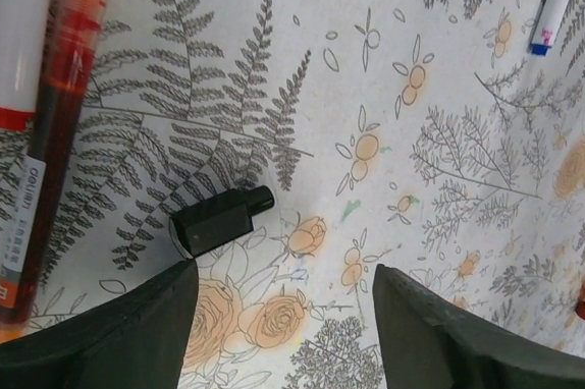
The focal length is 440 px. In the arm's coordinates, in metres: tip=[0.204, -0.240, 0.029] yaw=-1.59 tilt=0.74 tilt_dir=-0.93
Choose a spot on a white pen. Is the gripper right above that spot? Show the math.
White pen: pixel (547, 25)
Spot straight below the gripper: (248, 251)
Gap right in the picture: about 0.166 m
Gap up in the picture: about 0.076 m
Picture right, in the arm's axes = (cos(yaw), sin(yaw)) = (cos(-1.59), sin(-1.59)) = (-0.019, -1.000)
Picture up, in the arm's axes = (-sin(yaw), cos(yaw)) = (1.000, -0.019)
Move = gap right * picture right + gap up * picture up = 0.166 * (-0.019, -1.000) + 0.076 * (1.000, -0.019) = (0.073, -0.167) m
Goal = tip + move = (0.204, -0.240) + (0.073, -0.167) = (0.277, -0.407) m
Distance to move = sqrt(0.073^2 + (-0.167)^2) = 0.182 m
Lined up (within 0.02 m)? 0.182 >= 0.02, so no
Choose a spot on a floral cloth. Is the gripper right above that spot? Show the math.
Floral cloth: pixel (455, 155)
Spot straight below the gripper: (248, 251)
Gap right in the picture: about 0.120 m
Gap up in the picture: about 0.017 m
Picture right, in the arm's axes = (cos(yaw), sin(yaw)) = (cos(-1.59), sin(-1.59)) = (-0.019, -1.000)
Picture up, in the arm's axes = (-sin(yaw), cos(yaw)) = (1.000, -0.019)
Move = gap right * picture right + gap up * picture up = 0.120 * (-0.019, -1.000) + 0.017 * (1.000, -0.019) = (0.015, -0.120) m
Goal = tip + move = (0.204, -0.240) + (0.015, -0.120) = (0.219, -0.360) m
Distance to move = sqrt(0.015^2 + (-0.120)^2) = 0.121 m
Lined up (within 0.02 m)? 0.121 >= 0.02, so no
